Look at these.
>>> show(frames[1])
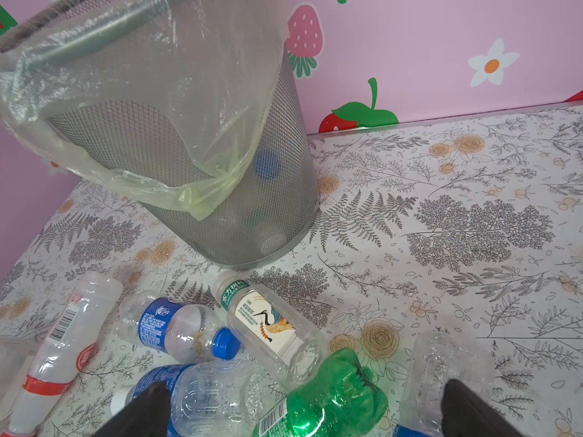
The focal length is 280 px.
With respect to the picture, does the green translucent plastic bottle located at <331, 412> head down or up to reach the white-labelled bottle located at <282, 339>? Up
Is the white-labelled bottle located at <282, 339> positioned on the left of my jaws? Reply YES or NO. YES
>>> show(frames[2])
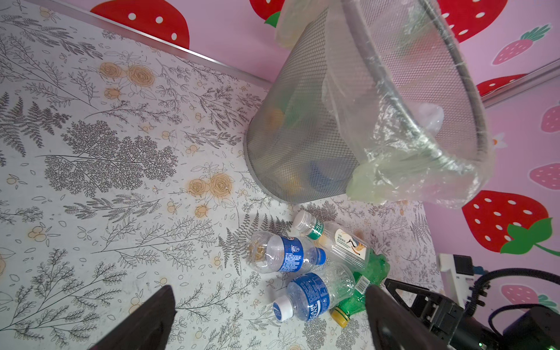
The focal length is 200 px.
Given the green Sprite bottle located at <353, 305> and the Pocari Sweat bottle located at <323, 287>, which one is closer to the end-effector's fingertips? The Pocari Sweat bottle
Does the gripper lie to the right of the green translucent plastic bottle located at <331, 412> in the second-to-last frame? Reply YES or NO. NO
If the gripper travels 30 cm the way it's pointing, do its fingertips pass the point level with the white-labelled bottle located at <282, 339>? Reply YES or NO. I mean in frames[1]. YES
